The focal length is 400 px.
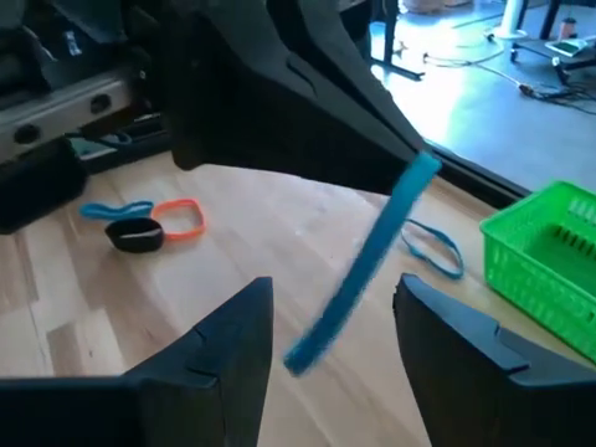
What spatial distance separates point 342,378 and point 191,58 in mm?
230

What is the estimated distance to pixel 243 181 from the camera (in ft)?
1.515

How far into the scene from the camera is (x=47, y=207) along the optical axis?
11.8 centimetres

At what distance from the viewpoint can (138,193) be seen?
1.492ft

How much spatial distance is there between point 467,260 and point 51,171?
32.5cm

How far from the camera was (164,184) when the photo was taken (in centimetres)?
46.6

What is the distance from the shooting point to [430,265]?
1.145 ft

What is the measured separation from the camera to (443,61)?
125.84 inches

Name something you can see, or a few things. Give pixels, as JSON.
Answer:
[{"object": "blue band", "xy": [361, 268]}]

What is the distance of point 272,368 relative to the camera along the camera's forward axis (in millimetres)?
279

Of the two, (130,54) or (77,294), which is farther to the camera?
(77,294)

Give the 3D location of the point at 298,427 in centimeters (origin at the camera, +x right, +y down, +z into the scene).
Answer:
(0.0, 12.6, 24.7)

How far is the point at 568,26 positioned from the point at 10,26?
3.842m

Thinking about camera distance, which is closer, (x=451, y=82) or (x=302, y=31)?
(x=302, y=31)

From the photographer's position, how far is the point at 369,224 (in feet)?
1.298

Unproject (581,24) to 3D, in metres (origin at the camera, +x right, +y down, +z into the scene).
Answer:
(2.230, -1.567, 3.115)

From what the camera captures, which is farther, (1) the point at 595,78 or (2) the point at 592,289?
(1) the point at 595,78

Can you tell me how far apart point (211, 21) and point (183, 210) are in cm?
34.1
